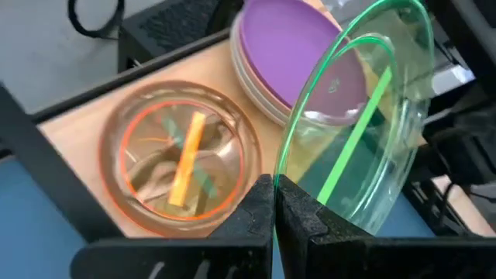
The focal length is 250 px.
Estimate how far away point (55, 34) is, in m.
1.067
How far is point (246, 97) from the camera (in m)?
0.297
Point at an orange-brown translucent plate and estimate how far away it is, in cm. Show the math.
Pixel: (182, 158)
Edges: (129, 218), (224, 95)
Size in the image = sqrt((224 - 129)**2 + (218 - 95)**2) = 155 px
Actual size ~ 15.1 cm
Depth = focal length * actual size / size in the image = 250 * 15.1 / 155 = 24.4 cm
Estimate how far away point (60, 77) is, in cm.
103.2
